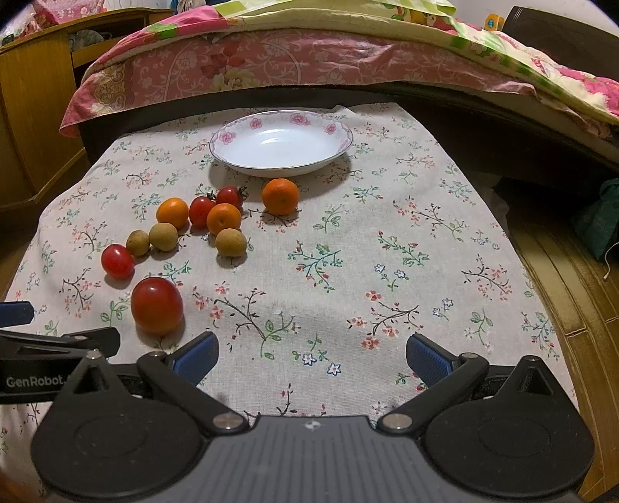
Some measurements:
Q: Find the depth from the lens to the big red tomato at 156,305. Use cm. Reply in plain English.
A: Seen from the camera, the big red tomato at 156,305 lies at a depth of 17.5 cm.
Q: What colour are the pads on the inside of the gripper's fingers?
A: Blue
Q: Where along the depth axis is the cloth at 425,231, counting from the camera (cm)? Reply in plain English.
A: The distance from the camera to the cloth at 425,231 is 27.2 cm.
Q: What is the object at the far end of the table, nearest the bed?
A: A shallow plate or dish
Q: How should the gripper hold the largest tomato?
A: Gently, so it doesn't get squashed
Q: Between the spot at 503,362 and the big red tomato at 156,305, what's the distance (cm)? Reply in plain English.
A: A string stretched from the spot at 503,362 to the big red tomato at 156,305 would measure 26.1 cm.
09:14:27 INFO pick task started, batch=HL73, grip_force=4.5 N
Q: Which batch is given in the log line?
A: HL73
